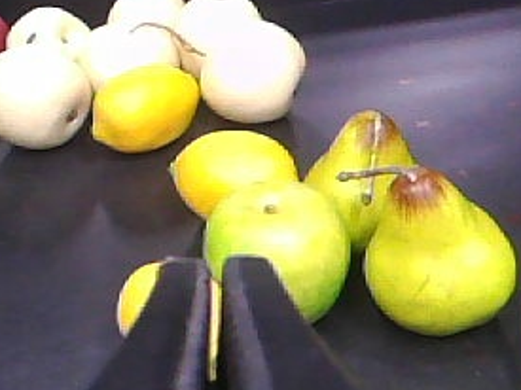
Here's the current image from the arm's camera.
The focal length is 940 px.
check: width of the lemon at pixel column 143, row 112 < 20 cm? Yes
